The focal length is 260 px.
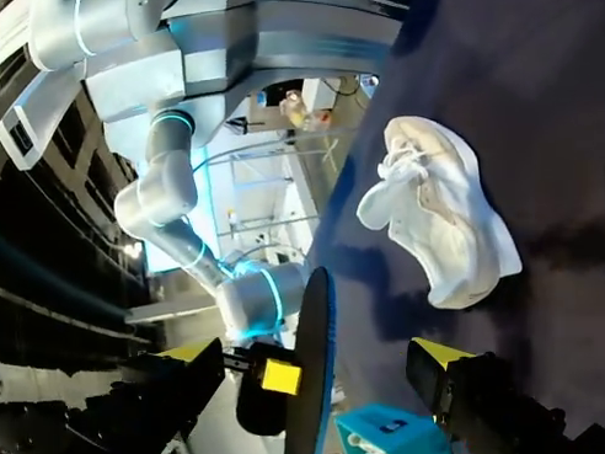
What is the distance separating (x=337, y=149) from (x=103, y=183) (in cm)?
544.8

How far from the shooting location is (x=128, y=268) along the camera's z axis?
19.565ft

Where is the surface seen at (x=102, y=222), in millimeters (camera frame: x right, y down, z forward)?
(-4728, -209, 4816)

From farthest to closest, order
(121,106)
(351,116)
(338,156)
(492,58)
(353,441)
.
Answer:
(338,156)
(351,116)
(353,441)
(121,106)
(492,58)

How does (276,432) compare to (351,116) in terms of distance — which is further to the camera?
(351,116)

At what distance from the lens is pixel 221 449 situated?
506.8 centimetres

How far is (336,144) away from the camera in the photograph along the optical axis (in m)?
2.36

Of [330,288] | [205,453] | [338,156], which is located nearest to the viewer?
[330,288]

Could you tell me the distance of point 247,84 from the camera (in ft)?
2.19

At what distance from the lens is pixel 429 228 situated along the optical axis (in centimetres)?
31.6

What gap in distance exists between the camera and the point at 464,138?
28.9 centimetres

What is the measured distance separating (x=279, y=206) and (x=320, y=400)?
13.820 feet

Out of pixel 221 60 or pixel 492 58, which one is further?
pixel 221 60

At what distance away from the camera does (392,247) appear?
0.50 metres

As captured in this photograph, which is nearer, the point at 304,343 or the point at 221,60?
the point at 304,343

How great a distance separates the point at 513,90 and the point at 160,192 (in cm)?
58.3

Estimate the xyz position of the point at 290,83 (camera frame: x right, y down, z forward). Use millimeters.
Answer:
(-133, -1452, 2338)

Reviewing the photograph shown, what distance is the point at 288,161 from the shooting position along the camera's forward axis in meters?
3.49

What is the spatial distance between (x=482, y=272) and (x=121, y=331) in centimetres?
750.9

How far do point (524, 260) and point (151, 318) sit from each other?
24.314ft

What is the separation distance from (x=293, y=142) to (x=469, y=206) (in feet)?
12.05

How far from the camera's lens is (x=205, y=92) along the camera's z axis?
57.5 centimetres

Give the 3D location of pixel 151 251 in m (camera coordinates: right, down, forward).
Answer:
(-1.258, 0.184, 1.902)
